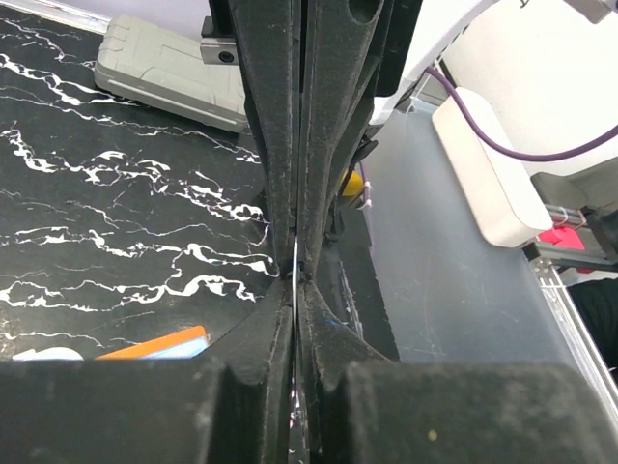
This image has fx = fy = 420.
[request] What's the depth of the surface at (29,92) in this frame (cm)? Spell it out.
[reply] Forty-seven centimetres
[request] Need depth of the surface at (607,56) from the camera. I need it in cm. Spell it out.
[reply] Two hundred six centimetres
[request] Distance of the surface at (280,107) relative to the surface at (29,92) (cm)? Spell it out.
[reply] Forty-nine centimetres
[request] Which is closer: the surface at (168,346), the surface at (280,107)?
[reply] The surface at (280,107)
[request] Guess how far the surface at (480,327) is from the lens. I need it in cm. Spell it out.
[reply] Sixty-three centimetres
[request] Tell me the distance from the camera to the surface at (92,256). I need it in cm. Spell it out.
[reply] Forty-one centimetres
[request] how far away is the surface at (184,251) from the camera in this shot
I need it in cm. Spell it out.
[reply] Forty-six centimetres
